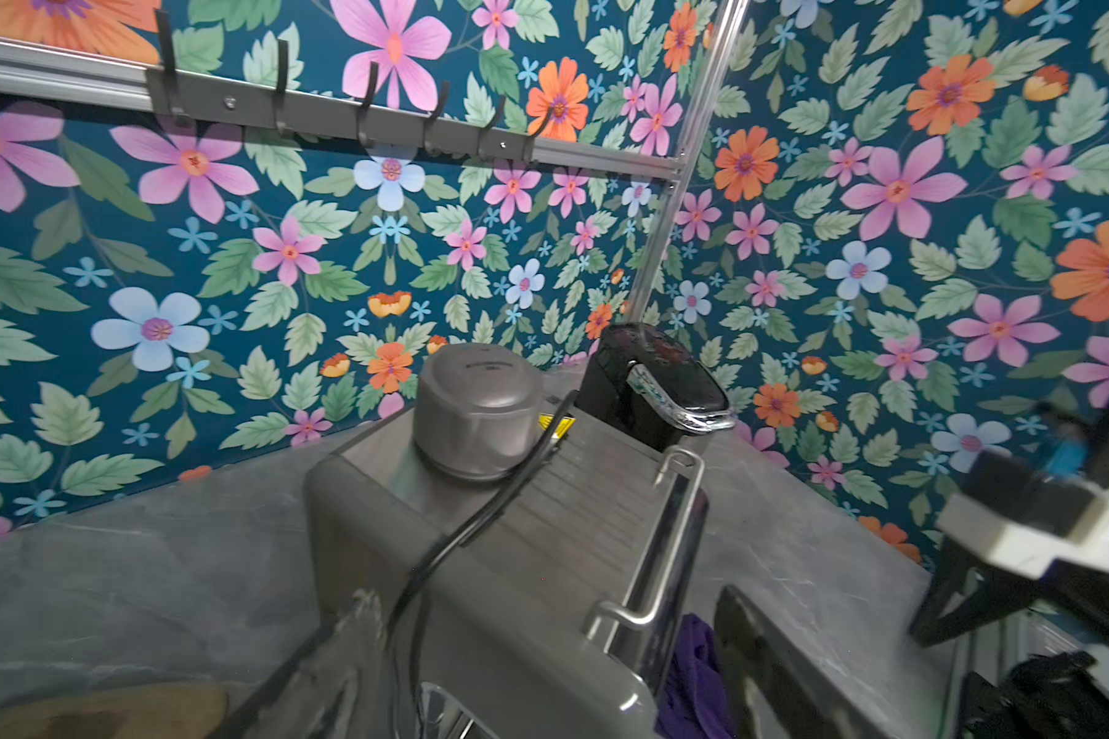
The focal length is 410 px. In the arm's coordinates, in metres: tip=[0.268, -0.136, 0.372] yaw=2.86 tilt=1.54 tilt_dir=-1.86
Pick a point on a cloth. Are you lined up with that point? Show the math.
Cloth: pixel (692, 704)
Spot straight below the gripper: below the image
Offset right in the image ≈ 0.185 m
Offset up in the image ≈ 0.135 m
Image right, in the arm's axes = (cos(yaw), sin(yaw)) = (cos(2.86), sin(2.86)) = (-0.961, 0.278)
Image up, in the arm's axes = (-sin(yaw), cos(yaw)) = (-0.278, -0.961)
Move = offset right × image right + offset up × image up = 0.185 × (-0.961, 0.278) + 0.135 × (-0.278, -0.961) = (-0.215, -0.078) m
New position = tip + move = (0.268, -0.136) + (-0.215, -0.078) = (0.053, -0.214) m
Length of the move = √((-0.215)² + (-0.078)²) = 0.229 m
Lined up (within 0.02 m)? 0.229 ≥ 0.02, so no
